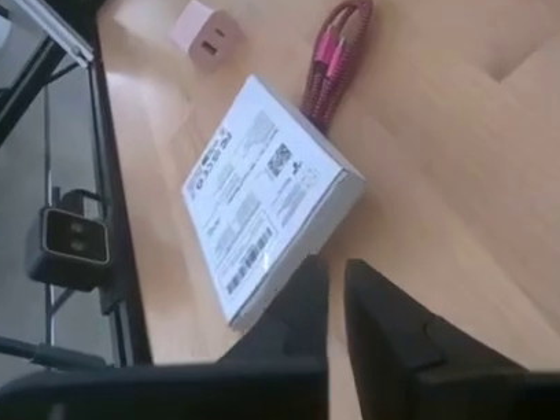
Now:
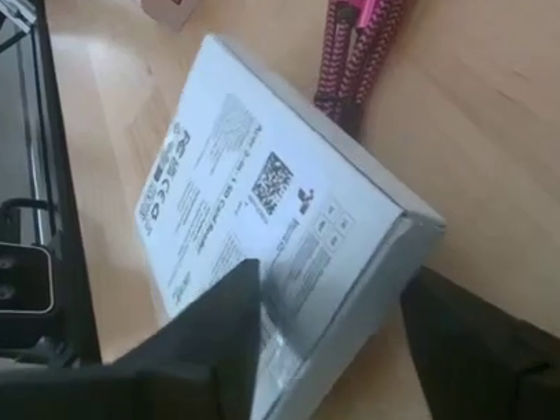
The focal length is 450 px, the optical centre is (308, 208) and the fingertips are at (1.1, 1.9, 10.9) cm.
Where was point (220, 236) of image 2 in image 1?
[244, 193]
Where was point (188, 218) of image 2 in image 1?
[223, 185]
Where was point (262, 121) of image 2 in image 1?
[278, 126]
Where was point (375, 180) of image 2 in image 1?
[332, 155]
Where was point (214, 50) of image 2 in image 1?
[253, 82]
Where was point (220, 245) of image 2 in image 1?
[243, 197]
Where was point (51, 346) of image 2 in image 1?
[102, 292]
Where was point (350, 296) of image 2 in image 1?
[312, 213]
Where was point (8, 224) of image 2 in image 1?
[76, 205]
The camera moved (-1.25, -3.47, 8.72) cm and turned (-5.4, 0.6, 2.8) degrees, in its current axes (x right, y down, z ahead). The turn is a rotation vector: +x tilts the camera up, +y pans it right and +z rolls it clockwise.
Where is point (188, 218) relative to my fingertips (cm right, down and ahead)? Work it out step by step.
Same point in image 1: (223, 185)
Lens distortion: small
Corrected for the turn = (223, 185) rotated by (5.4, -0.6, -2.8) degrees = (215, 146)
Disparity in y = 146 - 218 = -72 px
Pixels from centre = 146 - 208 = -62 px
Depth = (focal length * move down - pixels from centre * move ahead) / disparity = (450 * (-3.47) - (-62) * 8.72) / (-72) = (-1561.5 - (-540.64)) / (-72) = -1020.86 / (-72) = 14.2 cm
Right of the camera = (x - centre x) * depth / focal length = (188 - 308) * 14.2 / 450 = -3.8 cm
Down from the camera = (y - centre y) * depth / focal length = (218 - 208) * 14.2 / 450 = 0.3 cm
From the fingertips = (right, down, depth) - fingertips = (-3.8, 0.3, 14.2) - (1.1, 1.9, 10.9) = (-4.9, -1.6, 3.3) cm
Would the fingertips close on that exact spot? no
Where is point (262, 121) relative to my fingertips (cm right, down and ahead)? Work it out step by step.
Same point in image 1: (278, 126)
Lens distortion: small
Corrected for the turn = (278, 126) rotated by (5.4, -0.6, -2.8) degrees = (267, 83)
Disparity in y = 83 - 121 = -38 px
Pixels from centre = 83 - 208 = -125 px
Depth = (focal length * move down - pixels from centre * move ahead) / disparity = (450 * (-3.47) - (-125) * 8.72) / (-38) = (-1561.5 - (-1090)) / (-38) = -471.5 / (-38) = 12.4 cm
Right of the camera = (x - centre x) * depth / focal length = (262 - 308) * 12.4 / 450 = -1.3 cm
Down from the camera = (y - centre y) * depth / focal length = (121 - 208) * 12.4 / 450 = -2.4 cm
From the fingertips = (right, down, depth) - fingertips = (-1.3, -2.4, 12.4) - (1.1, 1.9, 10.9) = (-2.4, -4.3, 1.5) cm
Would the fingertips close on that exact spot? no
